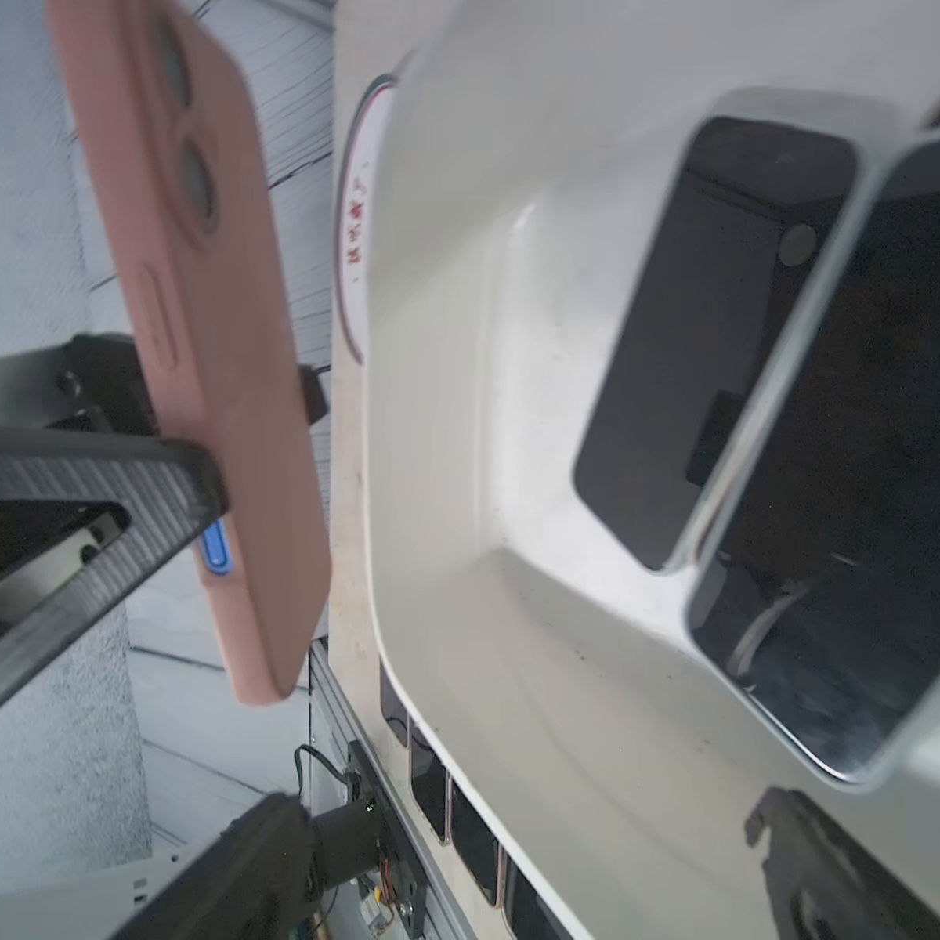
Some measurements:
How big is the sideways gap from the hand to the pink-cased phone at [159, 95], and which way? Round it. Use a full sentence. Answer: Measured sideways from the fingers, the position of the pink-cased phone at [159, 95] is 7 cm left.
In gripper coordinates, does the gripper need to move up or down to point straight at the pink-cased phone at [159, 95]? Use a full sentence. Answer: To aim directly at the pink-cased phone at [159, 95], the end effector must shift, in its own frame, up.
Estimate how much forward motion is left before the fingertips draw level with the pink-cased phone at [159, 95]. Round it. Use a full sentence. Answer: The forward offset of the pink-cased phone at [159, 95] from the gripper's fingertips along the gripper's axis is 6 cm.
